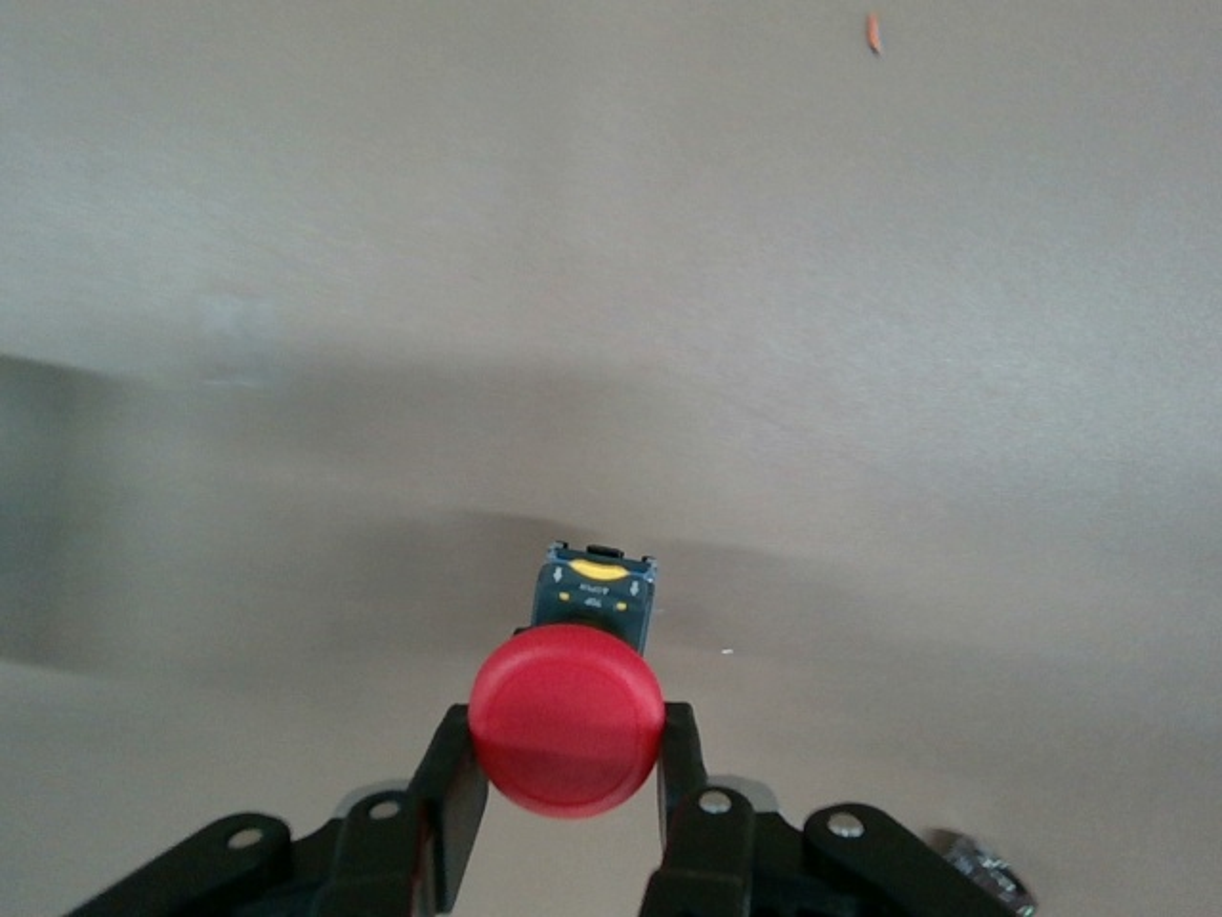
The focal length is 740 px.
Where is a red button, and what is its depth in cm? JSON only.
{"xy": [566, 711], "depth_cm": 13.8}
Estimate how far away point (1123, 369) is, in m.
0.242
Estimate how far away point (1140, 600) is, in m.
0.253
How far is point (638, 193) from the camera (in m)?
0.239
